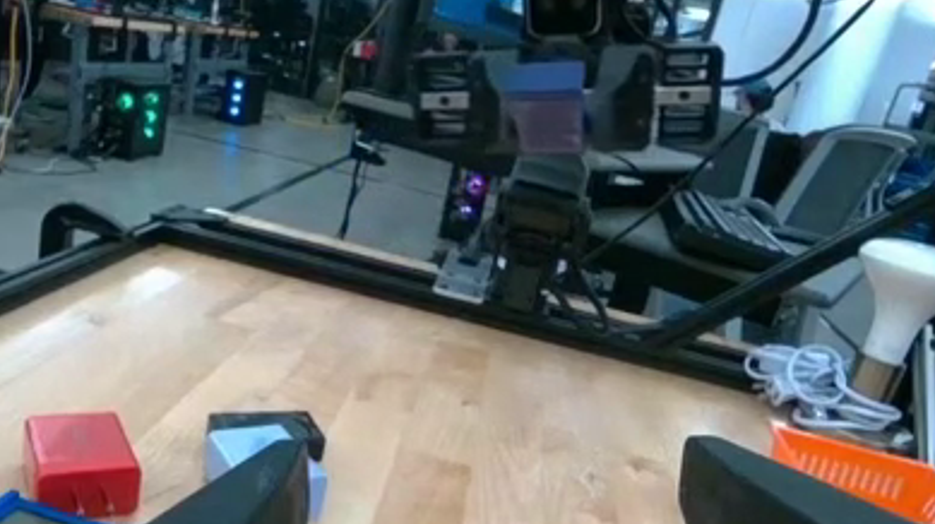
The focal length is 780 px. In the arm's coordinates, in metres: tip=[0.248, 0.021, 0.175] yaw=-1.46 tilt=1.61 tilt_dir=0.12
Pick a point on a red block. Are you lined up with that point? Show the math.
Red block: at (80, 455)
Going straight down, the gripper lands: below the picture
Gap right in the picture ≈ -0.144 m
Gap up in the picture ≈ 0.234 m
Picture right, in the arm's axes = (cos(yaw), sin(yaw)) = (cos(-1.46), sin(-1.46)) = (0.111, -0.994)
Picture up, in the arm's axes = (-sin(yaw), cos(yaw)) = (0.994, 0.111)
Move = gap right × picture right + gap up × picture up = -0.144 × (0.111, -0.994) + 0.234 × (0.994, 0.111) = (0.217, 0.169) m
Goal = tip + move = (0.248, 0.021) + (0.217, 0.169) = (0.465, 0.190) m
Length of the move = √(0.217² + 0.169²) = 0.275 m
Lined up (within 0.02 m)? 0.275 ≥ 0.02, so no
